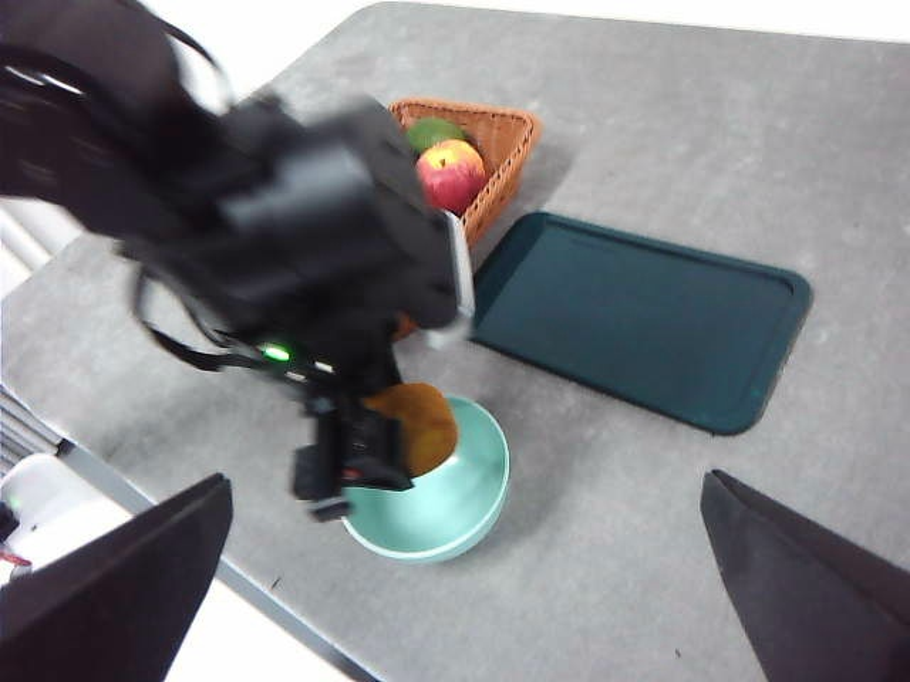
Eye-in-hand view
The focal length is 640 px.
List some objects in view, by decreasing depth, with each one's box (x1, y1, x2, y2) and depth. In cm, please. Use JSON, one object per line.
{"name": "green avocado", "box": [407, 117, 466, 155], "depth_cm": 65.5}
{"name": "brown wicker basket", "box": [390, 98, 542, 246], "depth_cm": 65.3}
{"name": "red apple", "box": [417, 139, 486, 216], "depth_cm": 59.5}
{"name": "dark green tray", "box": [473, 213, 812, 435], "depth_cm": 50.5}
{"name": "mint green bowl", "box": [344, 396, 509, 563], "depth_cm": 45.3}

